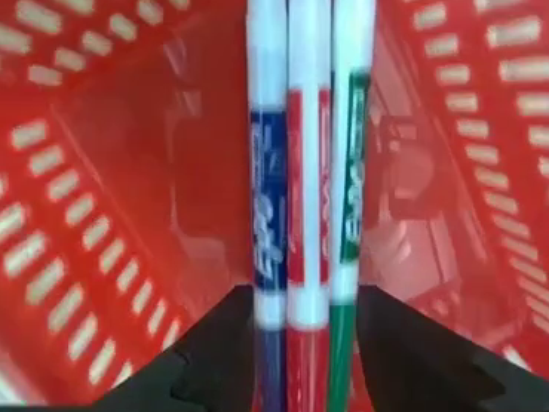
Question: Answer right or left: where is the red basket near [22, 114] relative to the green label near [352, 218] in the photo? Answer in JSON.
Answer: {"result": "left"}

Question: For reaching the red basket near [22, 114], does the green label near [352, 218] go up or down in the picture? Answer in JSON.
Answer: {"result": "up"}

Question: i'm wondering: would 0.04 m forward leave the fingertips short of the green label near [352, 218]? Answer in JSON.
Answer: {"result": false}

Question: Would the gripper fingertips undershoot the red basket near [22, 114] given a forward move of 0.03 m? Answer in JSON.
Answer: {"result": false}

